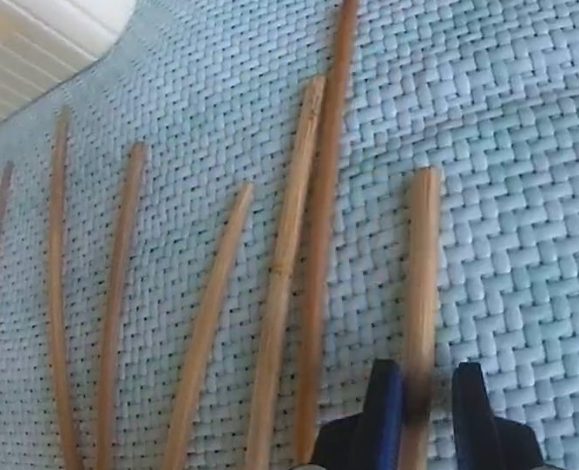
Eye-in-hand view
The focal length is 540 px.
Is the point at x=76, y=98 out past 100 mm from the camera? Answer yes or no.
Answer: Yes.
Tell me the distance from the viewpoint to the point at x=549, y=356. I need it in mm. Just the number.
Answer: 112
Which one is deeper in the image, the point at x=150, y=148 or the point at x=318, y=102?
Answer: point at x=150, y=148
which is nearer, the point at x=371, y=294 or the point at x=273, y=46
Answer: point at x=371, y=294
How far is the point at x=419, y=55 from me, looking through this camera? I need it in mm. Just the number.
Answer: 151
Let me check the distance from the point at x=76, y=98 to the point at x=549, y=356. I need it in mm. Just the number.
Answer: 234
